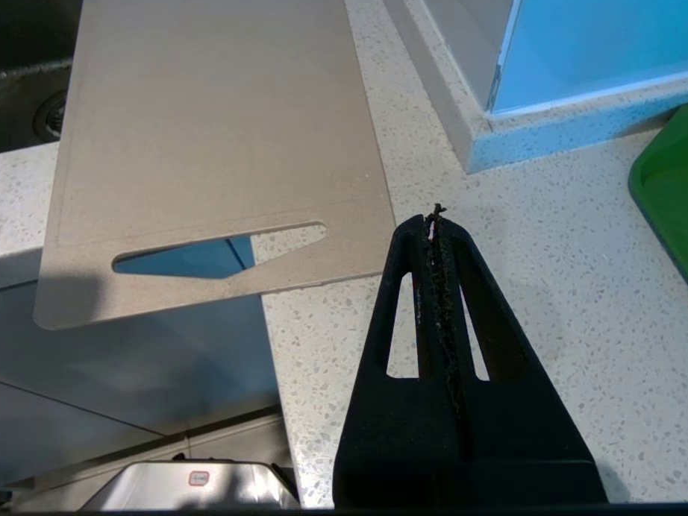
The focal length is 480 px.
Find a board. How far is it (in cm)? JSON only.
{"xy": [219, 128], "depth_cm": 40.8}
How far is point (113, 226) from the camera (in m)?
0.37
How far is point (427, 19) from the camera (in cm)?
39.9
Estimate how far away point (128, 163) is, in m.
0.39
